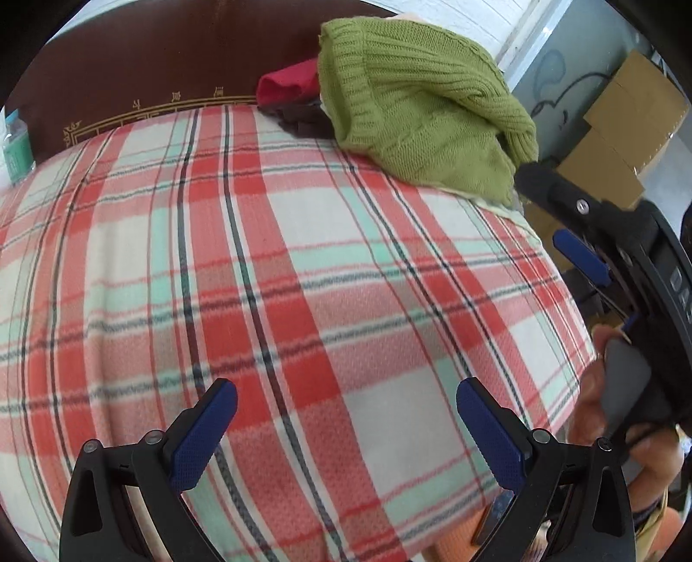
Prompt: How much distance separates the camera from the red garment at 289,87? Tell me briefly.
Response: Estimated at 30.5 cm.

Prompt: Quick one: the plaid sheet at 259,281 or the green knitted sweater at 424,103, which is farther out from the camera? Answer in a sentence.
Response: The green knitted sweater is the more distant one.

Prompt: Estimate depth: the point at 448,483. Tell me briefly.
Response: About 14.8 cm from the camera.

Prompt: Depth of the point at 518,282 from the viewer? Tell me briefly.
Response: Approximately 29.5 cm.

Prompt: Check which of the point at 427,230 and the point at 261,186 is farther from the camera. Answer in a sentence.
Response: The farther one is the point at 427,230.

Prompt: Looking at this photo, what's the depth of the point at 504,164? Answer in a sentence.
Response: The camera is 29.3 cm from the point at 504,164.

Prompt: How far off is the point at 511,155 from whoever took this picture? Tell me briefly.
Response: About 30.6 cm from the camera.

